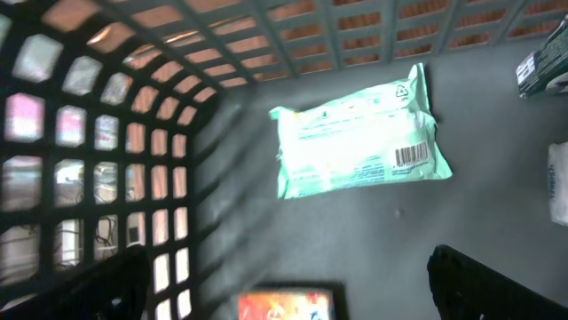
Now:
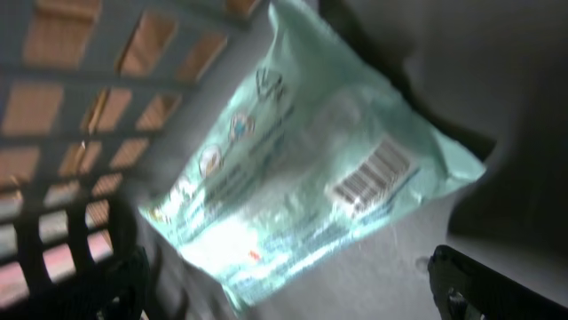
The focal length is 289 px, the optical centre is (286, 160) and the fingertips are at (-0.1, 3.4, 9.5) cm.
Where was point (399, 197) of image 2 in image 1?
[415, 169]
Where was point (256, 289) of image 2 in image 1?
[311, 185]
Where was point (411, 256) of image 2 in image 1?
[397, 204]
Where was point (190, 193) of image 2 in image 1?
[327, 115]
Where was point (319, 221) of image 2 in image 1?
[376, 161]
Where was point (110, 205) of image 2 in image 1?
[211, 96]
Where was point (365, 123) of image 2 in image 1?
[422, 130]
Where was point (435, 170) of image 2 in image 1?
[433, 166]
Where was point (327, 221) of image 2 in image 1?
[380, 163]
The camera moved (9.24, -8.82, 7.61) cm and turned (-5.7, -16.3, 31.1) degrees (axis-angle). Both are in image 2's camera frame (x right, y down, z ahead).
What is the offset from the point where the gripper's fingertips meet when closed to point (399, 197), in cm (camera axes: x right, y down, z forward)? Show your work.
Same point in image 1: (415, 169)
Lens distortion: small
Without the rotation = (415, 169) rotated by (5.7, 16.3, -31.1) degrees = (504, 33)
Parallax in y = 33 - 197 = -164 px
Pixels from centre = 33 - 160 = -127 px
Depth = (focal length * move down - pixels from centre * move ahead) / parallax = (289 * (-8.82) - (-127) * 7.61) / (-164) = (-2548.98 - (-966.47)) / (-164) = -1582.51 / (-164) = 9.6 cm
Right of the camera = (x - centre x) * depth / focal length = (399 - 286) * 9.6 / 289 = 3.8 cm
Down from the camera = (y - centre y) * depth / focal length = (197 - 160) * 9.6 / 289 = 1.2 cm
Offset = (right, down, depth) - fingertips = (3.8, 1.2, 9.6) - (-0.1, 3.4, 9.5) = (3.9, -2.2, 0.1) cm
If I closed now, would that point be between the fingertips? no
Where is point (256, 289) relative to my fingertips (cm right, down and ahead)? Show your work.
Same point in image 1: (311, 185)
Lens distortion: small
Without the rotation = (311, 185) rotated by (5.7, 16.3, -31.1) degrees = (396, 118)
Parallax in y = 118 - 289 = -171 px
Pixels from centre = 118 - 160 = -42 px
Depth = (focal length * move down - pixels from centre * move ahead) / parallax = (289 * (-8.82) - (-42) * 7.61) / (-171) = (-2548.98 - (-319.62)) / (-171) = -2229.36 / (-171) = 13.0 cm
Right of the camera = (x - centre x) * depth / focal length = (256 - 286) * 13.0 / 289 = -1.3 cm
Down from the camera = (y - centre y) * depth / focal length = (289 - 160) * 13.0 / 289 = 5.8 cm
Offset = (right, down, depth) - fingertips = (-1.3, 5.8, 13.0) - (-0.1, 3.4, 9.5) = (-1.2, 2.4, 3.5) cm
If I closed now, would that point be between the fingertips? no
